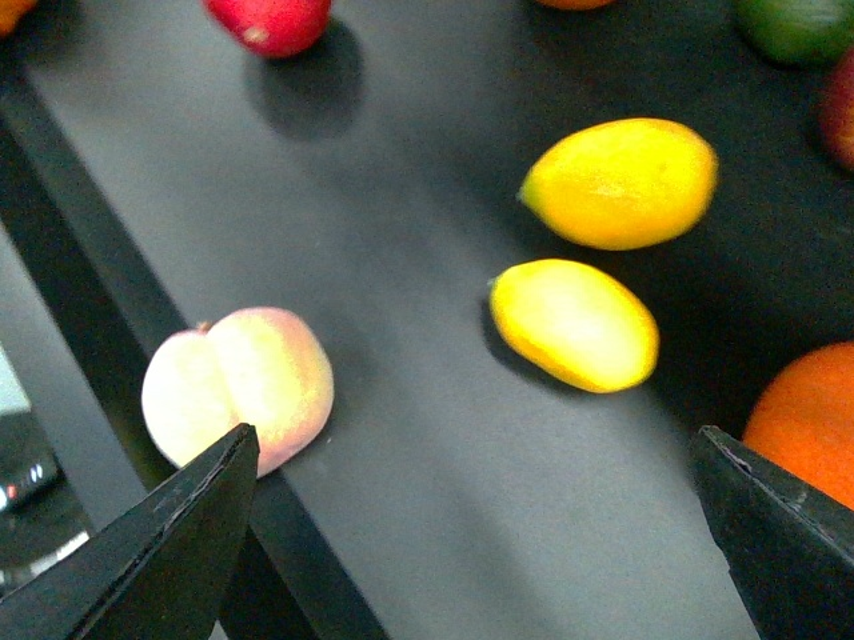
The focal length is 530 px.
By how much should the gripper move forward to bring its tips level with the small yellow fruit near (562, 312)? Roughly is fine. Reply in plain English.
Roughly 14 centimetres ahead of the tips.
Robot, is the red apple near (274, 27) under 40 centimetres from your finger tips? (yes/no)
yes
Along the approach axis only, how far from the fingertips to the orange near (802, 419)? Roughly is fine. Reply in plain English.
8 centimetres from the fingertips.
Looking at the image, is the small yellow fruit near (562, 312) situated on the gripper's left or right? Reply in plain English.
Pretty sure it's right.
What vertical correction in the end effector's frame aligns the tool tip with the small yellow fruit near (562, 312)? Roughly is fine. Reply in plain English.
Move the gripper 5 centimetres down.
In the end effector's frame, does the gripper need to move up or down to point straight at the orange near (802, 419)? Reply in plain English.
It's down.
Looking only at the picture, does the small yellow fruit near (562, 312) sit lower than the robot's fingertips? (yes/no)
No.
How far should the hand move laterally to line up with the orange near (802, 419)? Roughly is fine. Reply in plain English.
14 centimetres right, more or less.
